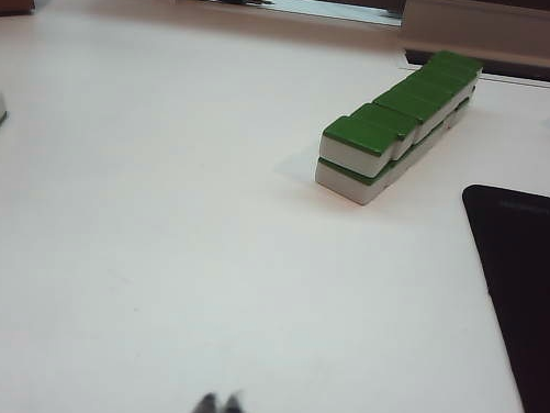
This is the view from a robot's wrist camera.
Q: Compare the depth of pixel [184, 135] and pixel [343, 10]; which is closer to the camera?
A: Pixel [184, 135]
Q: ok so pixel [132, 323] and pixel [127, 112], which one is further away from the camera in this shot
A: Pixel [127, 112]
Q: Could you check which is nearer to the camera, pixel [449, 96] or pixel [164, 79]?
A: Pixel [449, 96]
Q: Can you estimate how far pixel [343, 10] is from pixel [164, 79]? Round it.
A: About 0.36 m
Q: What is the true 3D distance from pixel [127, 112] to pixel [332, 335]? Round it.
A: About 0.26 m
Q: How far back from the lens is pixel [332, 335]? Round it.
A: About 0.26 m
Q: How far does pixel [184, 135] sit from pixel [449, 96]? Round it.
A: About 0.22 m
